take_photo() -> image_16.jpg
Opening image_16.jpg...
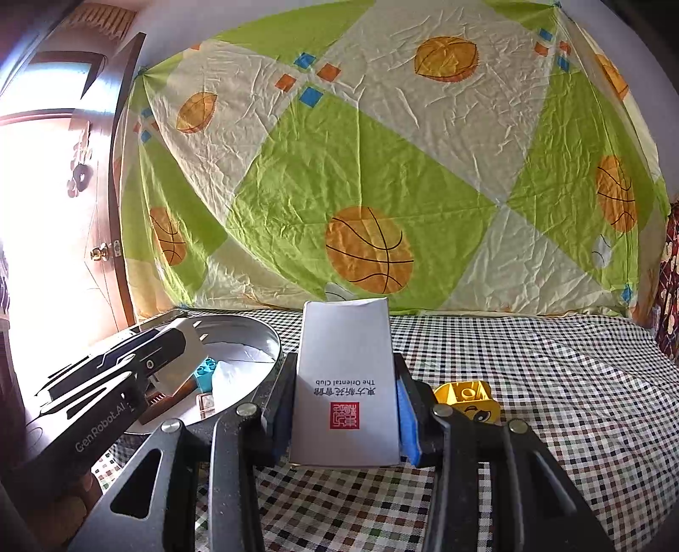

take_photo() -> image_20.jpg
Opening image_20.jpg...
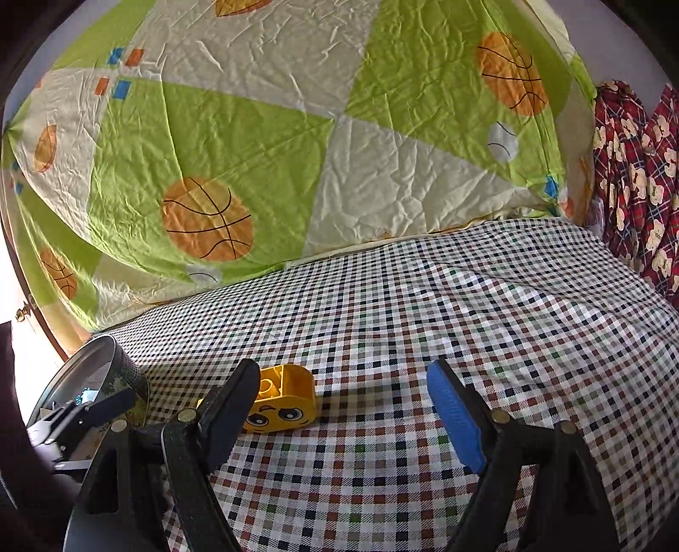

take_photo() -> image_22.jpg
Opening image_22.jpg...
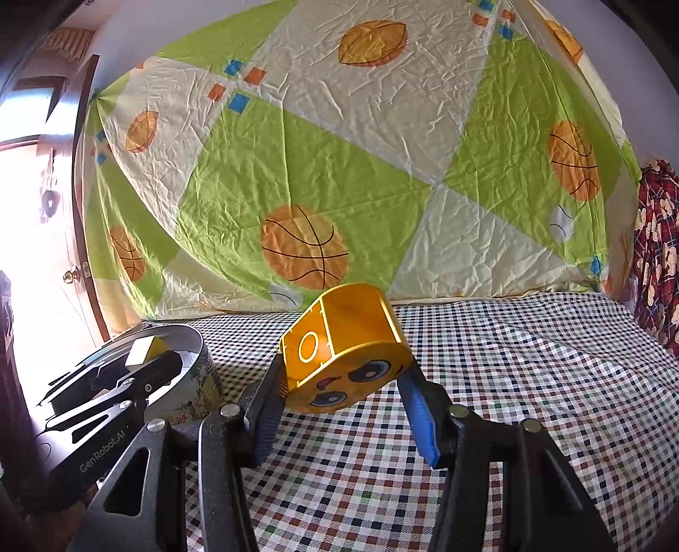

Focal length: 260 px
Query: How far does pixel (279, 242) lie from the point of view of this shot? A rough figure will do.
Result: 45 cm.
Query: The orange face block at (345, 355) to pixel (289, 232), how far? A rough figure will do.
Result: 39 cm.
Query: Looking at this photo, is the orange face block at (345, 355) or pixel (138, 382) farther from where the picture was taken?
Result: Pixel (138, 382).
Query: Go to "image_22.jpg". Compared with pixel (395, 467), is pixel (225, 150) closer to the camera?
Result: No.
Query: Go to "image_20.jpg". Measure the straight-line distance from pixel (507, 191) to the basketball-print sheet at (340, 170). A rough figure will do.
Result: 27 cm.
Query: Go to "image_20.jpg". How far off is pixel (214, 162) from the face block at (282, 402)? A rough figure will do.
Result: 34 cm.
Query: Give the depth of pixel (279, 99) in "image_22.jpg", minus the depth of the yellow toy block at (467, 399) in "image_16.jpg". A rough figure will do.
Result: 16 cm.
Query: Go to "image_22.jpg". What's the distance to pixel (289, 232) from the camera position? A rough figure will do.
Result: 44 cm.
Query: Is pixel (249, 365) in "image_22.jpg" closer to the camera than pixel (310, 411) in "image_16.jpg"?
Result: No.
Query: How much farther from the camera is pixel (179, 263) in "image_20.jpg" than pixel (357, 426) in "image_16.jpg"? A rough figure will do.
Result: 31 cm.
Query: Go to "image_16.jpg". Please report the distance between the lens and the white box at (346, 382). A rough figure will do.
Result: 10 cm.
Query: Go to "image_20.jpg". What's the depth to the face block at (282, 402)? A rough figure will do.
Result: 16 cm.
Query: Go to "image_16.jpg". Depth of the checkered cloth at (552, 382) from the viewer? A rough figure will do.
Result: 23 cm.
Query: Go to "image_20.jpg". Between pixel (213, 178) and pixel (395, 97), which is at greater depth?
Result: Pixel (213, 178).
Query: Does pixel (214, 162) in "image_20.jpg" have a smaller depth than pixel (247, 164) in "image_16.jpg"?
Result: Yes.
